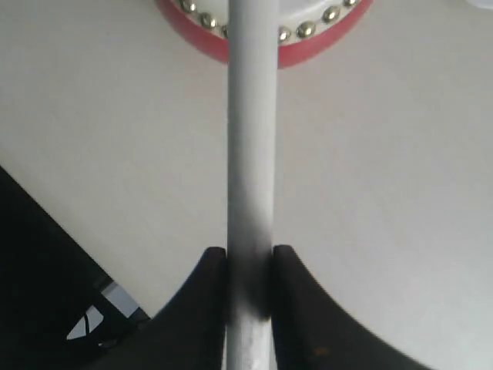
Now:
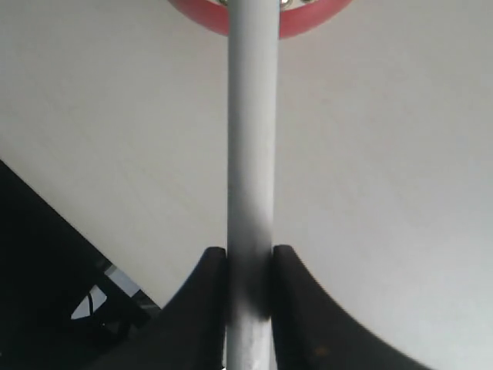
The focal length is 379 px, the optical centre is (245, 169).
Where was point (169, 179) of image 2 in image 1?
[170, 198]
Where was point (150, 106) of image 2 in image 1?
[154, 129]
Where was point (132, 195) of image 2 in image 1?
[134, 214]
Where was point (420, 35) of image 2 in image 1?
[408, 68]
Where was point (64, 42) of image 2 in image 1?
[75, 68]
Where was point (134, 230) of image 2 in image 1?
[134, 249]
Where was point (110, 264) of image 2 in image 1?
[110, 281]
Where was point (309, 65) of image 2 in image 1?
[305, 93]
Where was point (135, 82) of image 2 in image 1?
[140, 107]
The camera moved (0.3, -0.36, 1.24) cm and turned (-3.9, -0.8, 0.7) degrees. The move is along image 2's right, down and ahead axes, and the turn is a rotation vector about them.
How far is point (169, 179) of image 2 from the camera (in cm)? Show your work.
In image 1: (170, 198)
Lens distortion: small
Without the rotation = (170, 198) rotated by (3.9, 0.8, -0.7) degrees = (176, 173)
Parallax in x = 176 - 169 = 7 px, too small to triangulate
Estimated depth ≈ 28.3 cm
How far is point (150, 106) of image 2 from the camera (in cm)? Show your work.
In image 1: (154, 129)
Lens distortion: small
Without the rotation = (154, 129) rotated by (3.9, 0.8, -0.7) degrees = (158, 104)
Parallax in x = 158 - 150 = 8 px, too small to triangulate
Estimated depth ≈ 27.2 cm
